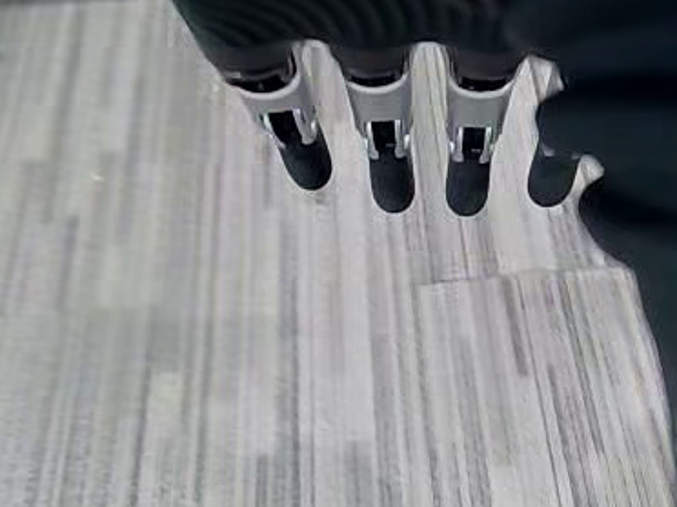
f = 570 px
Is the surface at (466, 284) nearer the camera than the surface at (674, 502), or is it the reverse?
Answer: The surface at (674, 502) sits closer.
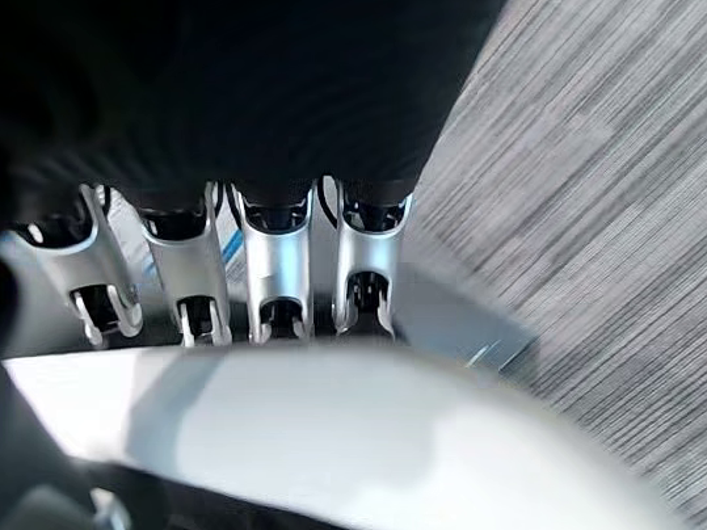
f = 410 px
Is the surface at (325, 415) nearer the camera than the surface at (454, 51), or is it the reverse?
Answer: The surface at (454, 51) sits closer.
